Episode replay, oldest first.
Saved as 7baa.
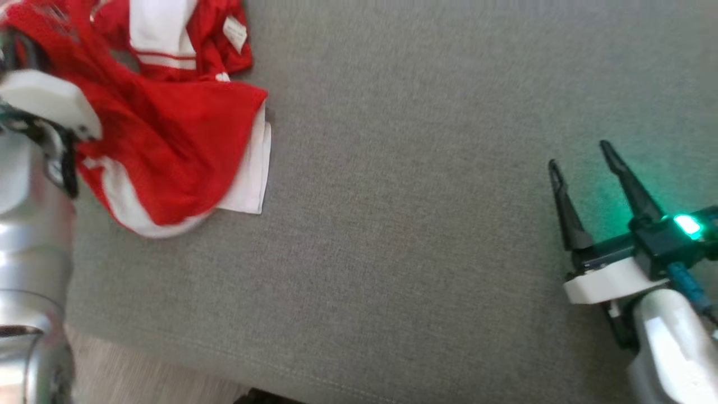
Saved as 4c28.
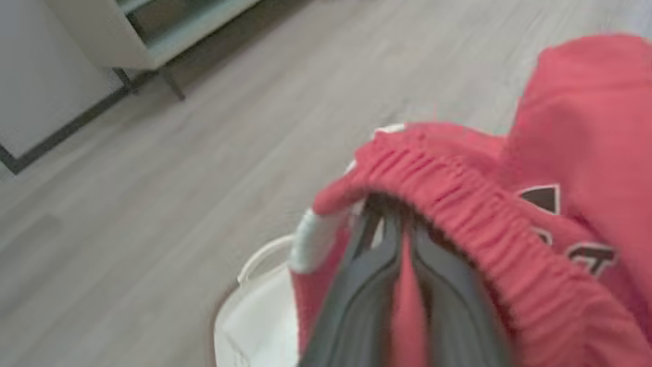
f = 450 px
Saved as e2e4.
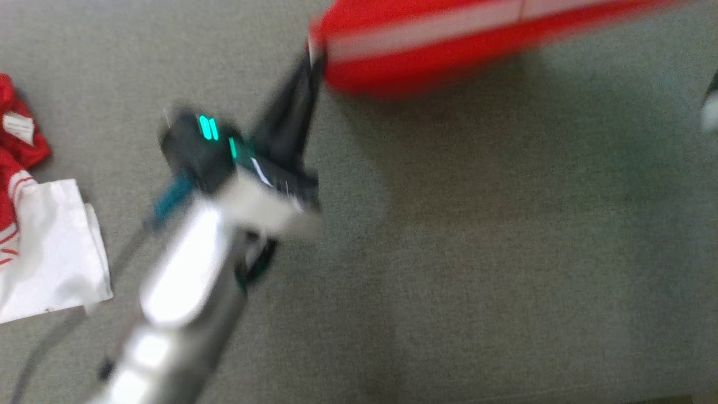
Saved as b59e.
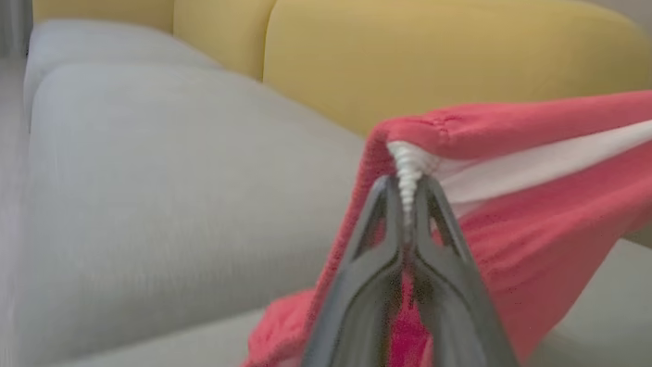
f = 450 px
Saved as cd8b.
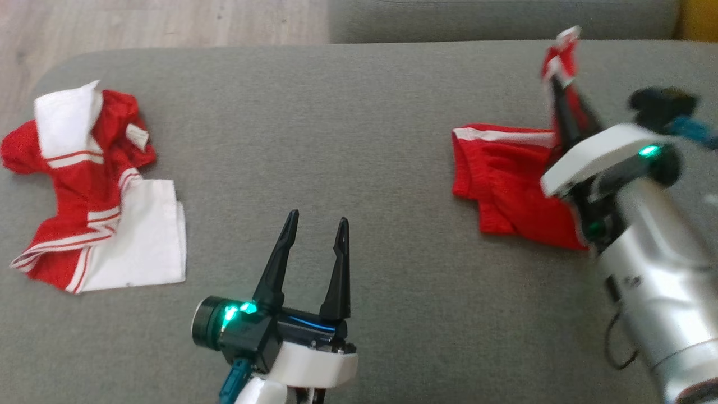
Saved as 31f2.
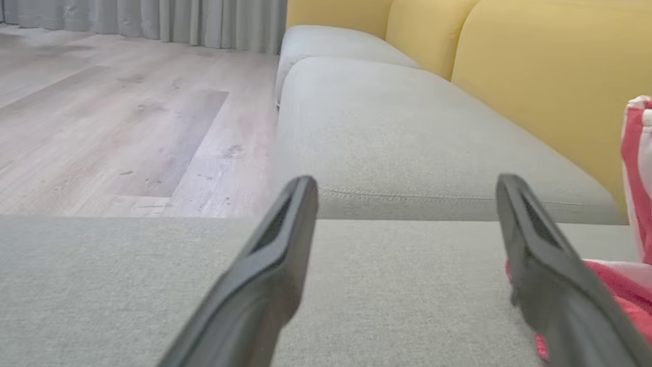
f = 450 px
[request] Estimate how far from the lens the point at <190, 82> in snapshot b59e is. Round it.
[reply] 114 centimetres
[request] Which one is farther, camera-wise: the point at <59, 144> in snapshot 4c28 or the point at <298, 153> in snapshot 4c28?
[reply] the point at <59, 144> in snapshot 4c28
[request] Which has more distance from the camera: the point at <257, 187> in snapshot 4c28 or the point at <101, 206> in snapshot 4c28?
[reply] the point at <101, 206> in snapshot 4c28
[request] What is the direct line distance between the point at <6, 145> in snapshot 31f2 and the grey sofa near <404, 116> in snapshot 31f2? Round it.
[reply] 127 centimetres
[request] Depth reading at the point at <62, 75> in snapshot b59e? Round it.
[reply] 117 centimetres
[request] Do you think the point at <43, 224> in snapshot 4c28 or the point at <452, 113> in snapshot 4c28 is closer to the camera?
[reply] the point at <452, 113> in snapshot 4c28
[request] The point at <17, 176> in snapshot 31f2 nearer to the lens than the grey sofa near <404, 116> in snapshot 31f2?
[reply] no
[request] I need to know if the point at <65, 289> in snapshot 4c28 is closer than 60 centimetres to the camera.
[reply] no
